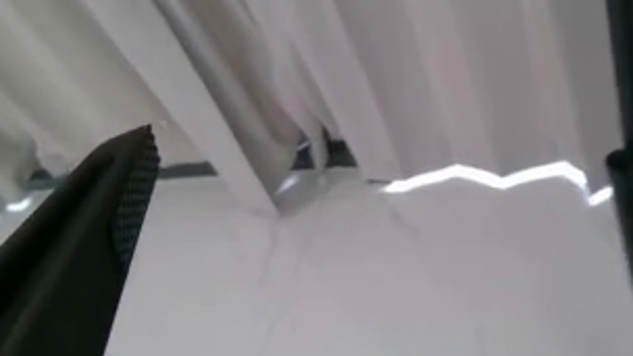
In the actual world, the spot at pixel 467,265 is how far from the spot at pixel 340,96?
Answer: 46 centimeters
What is the depth value of the spot at pixel 467,265?
Answer: 142 centimeters
From the spot at pixel 446,302, how far is the spot at pixel 534,205?
Answer: 30 centimeters
What's the camera's distance to the spot at pixel 446,302?
Answer: 138 centimeters
How far into the scene is the spot at pixel 319,271, counting from the camera?
Answer: 157 centimeters
Could you tell me how far apart the spot at pixel 15,67 and the spot at pixel 282,11 really are?
Answer: 85 centimeters
